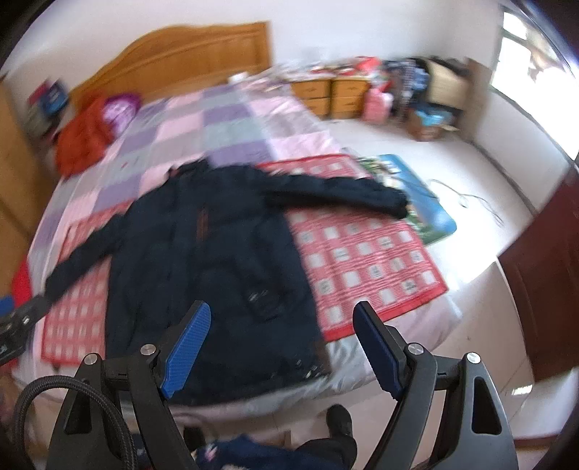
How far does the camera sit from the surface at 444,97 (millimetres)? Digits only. 1776
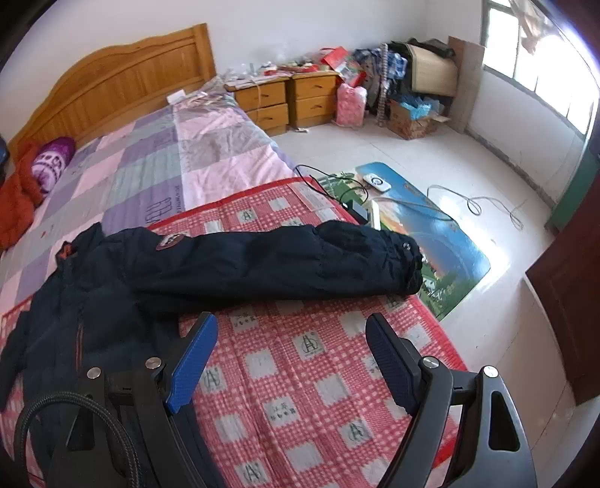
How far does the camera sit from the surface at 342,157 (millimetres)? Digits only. 1538
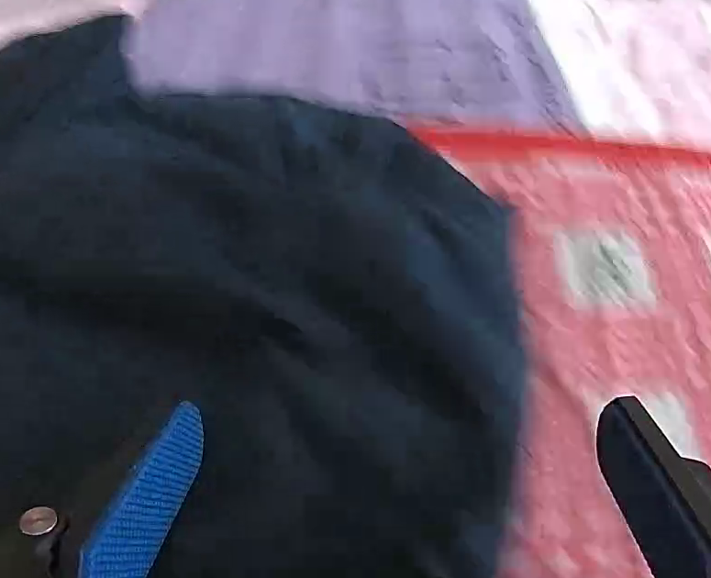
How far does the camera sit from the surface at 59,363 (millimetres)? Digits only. 142
